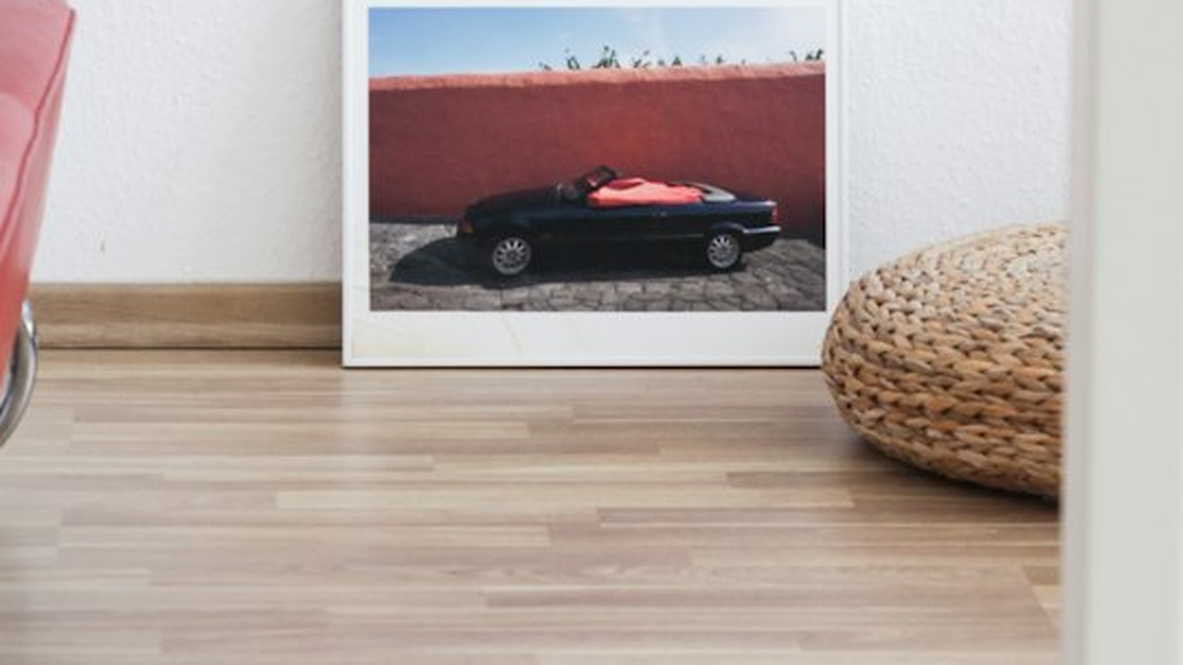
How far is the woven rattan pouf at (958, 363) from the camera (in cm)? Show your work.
Edges: (1049, 223), (1049, 503)
Real size ≈ 27.0 cm
Size in pixels = 503 - 223 = 280 px
Focal length ≈ 3180 px
Depth = focal length · real size / size in pixels = 3180 · 27.0 / 280 = 306.6 cm
